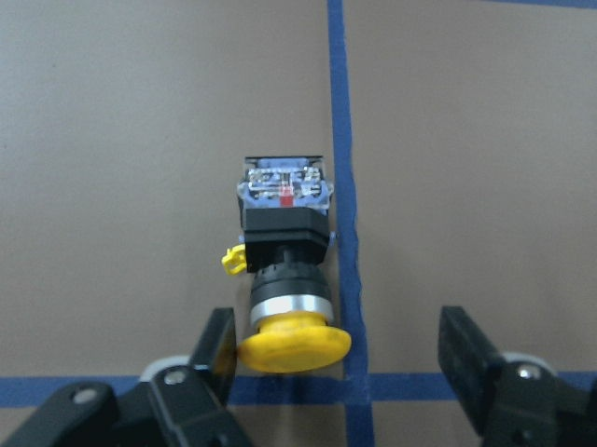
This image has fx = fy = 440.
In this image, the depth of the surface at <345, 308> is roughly 17.8 centimeters.
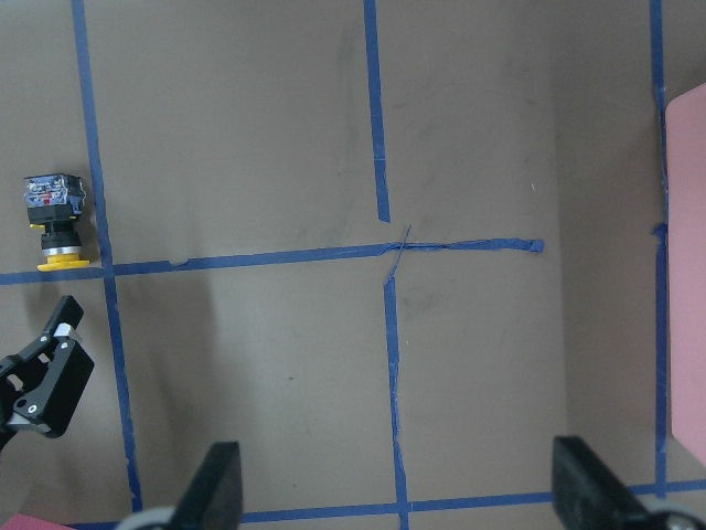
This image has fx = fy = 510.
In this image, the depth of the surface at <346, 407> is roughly 45.8 centimeters.
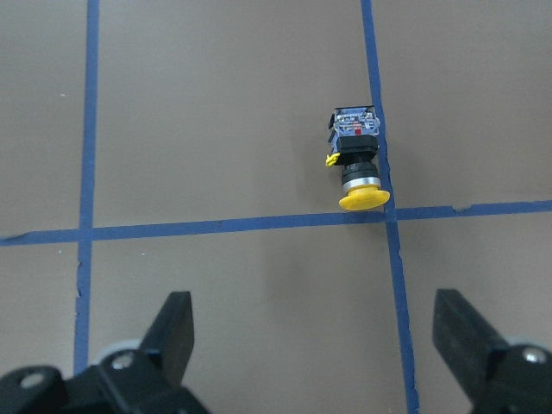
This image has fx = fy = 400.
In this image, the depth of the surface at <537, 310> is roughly 32.7 centimeters.
